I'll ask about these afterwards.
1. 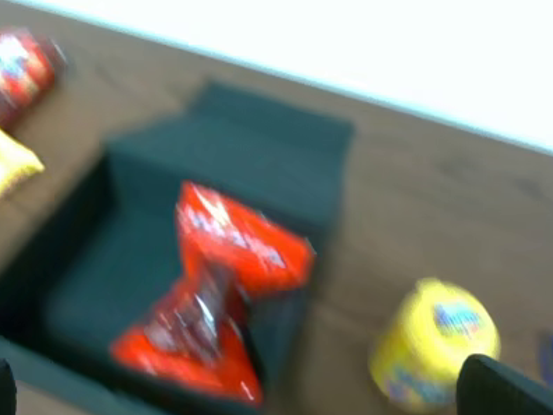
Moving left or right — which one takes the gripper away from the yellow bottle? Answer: Left
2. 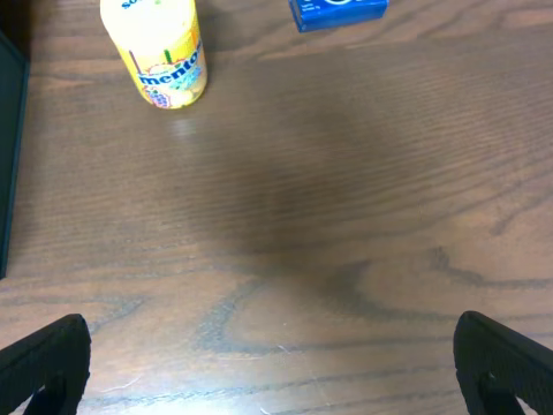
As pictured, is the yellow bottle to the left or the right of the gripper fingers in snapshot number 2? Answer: Left
